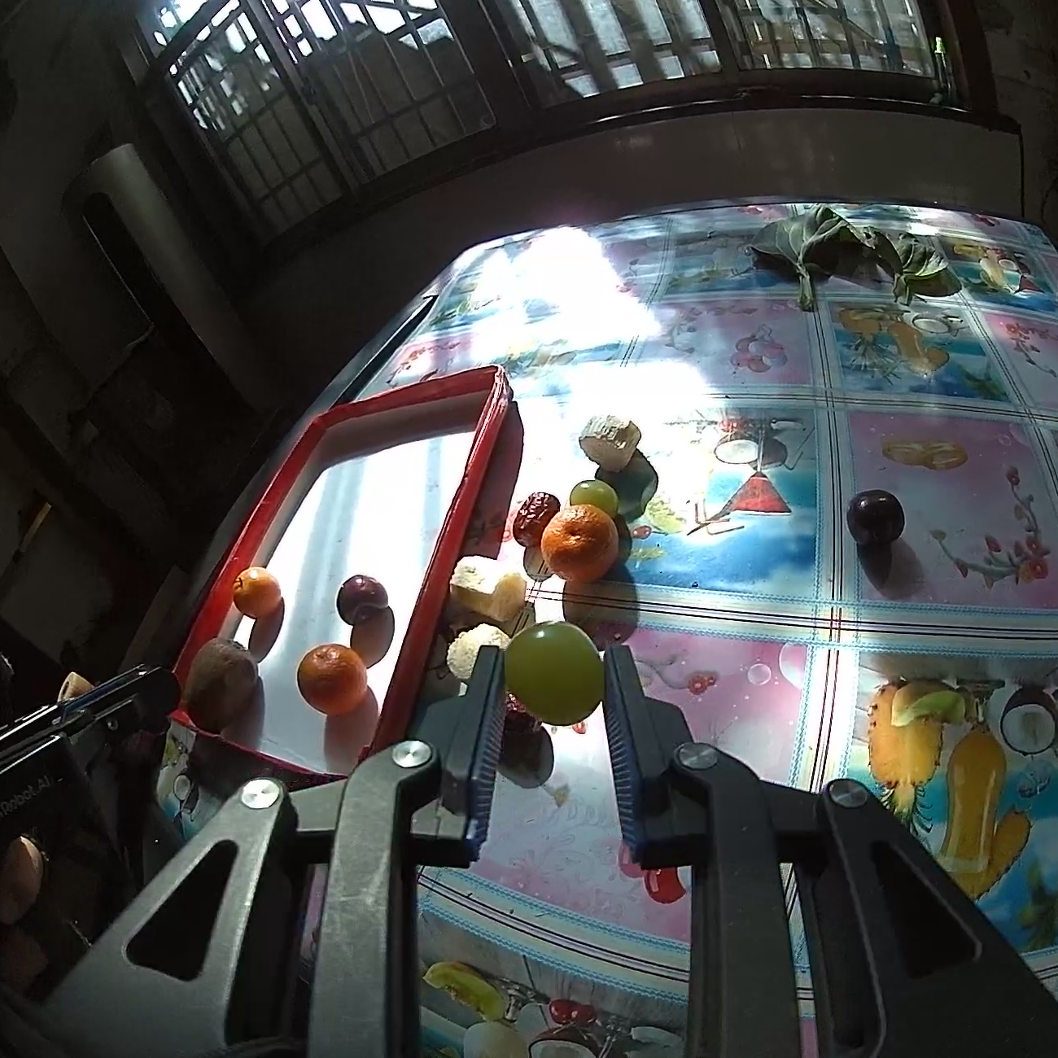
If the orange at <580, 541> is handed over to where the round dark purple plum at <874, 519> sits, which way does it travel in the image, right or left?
right
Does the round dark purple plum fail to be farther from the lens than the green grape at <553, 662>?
no
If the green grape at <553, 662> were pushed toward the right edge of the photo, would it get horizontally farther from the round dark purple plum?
no
